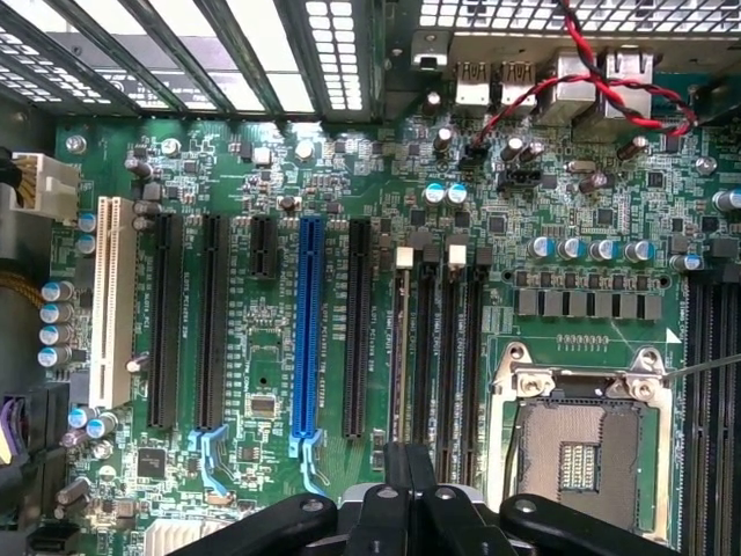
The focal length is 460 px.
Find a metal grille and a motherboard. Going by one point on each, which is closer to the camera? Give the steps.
Metal grille: at (518, 17), depth ≈ 15.1 cm
Motherboard: at (302, 295), depth ≈ 18.8 cm
Compare the depths: 15.1 < 18.8
Closer to the camera: metal grille
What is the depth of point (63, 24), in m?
0.13
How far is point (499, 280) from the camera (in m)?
0.20
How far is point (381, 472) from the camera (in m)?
0.19
